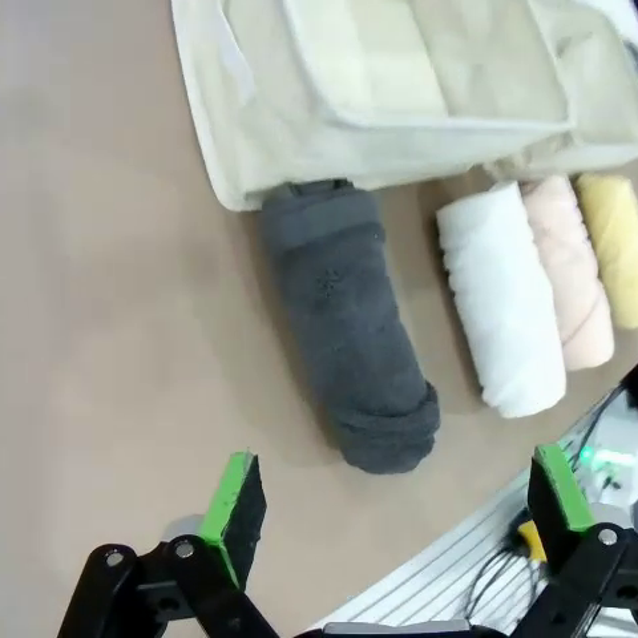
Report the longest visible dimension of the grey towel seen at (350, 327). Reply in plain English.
20.2 centimetres.
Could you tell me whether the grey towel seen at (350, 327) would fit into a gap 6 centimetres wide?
no
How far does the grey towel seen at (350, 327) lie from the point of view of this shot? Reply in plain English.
The camera is 29.7 centimetres from the grey towel seen at (350, 327).
